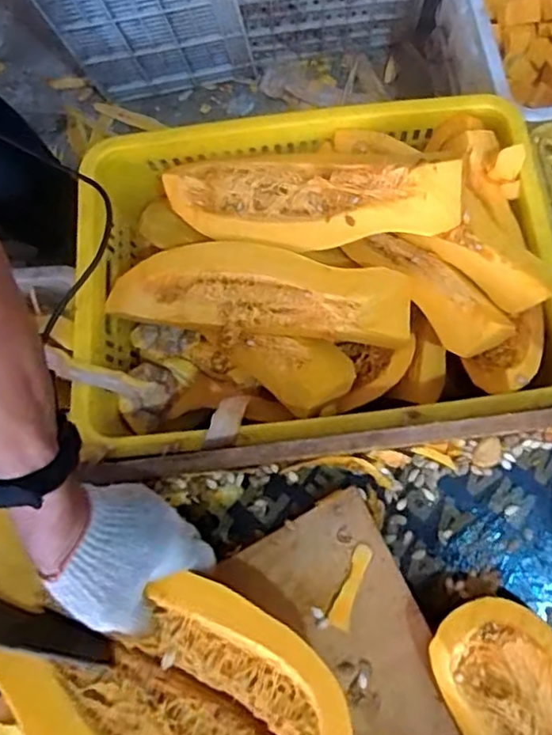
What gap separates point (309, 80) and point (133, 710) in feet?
2.914

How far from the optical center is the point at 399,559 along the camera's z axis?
579mm

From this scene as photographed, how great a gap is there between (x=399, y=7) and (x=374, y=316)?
59.6cm

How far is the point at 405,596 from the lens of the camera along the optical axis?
1.839 ft

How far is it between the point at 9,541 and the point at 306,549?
0.843ft

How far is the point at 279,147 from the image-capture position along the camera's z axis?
2.273ft

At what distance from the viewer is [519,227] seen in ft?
2.012

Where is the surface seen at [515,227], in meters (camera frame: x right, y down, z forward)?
(0.268, -0.158, 0.609)

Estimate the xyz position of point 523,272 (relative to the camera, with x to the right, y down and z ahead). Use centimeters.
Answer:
(25.8, -10.1, 57.5)

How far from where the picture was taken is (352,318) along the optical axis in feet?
2.037

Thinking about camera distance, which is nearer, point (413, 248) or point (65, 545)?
point (65, 545)

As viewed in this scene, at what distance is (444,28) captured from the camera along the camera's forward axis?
0.815 meters

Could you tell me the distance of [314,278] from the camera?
2.099 ft

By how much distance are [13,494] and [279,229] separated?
1.229ft

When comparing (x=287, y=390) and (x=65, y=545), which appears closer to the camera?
(x=65, y=545)

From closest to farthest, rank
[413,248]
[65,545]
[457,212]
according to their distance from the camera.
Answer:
[65,545] → [457,212] → [413,248]

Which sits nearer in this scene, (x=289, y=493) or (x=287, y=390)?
(x=289, y=493)

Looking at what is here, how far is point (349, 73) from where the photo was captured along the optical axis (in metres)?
0.939

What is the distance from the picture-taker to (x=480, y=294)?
628 mm

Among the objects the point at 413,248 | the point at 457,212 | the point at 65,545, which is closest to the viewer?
the point at 65,545

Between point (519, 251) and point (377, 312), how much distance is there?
0.540 ft

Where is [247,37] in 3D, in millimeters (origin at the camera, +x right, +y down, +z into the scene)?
(-47, -538, 856)

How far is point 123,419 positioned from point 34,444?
315 millimetres
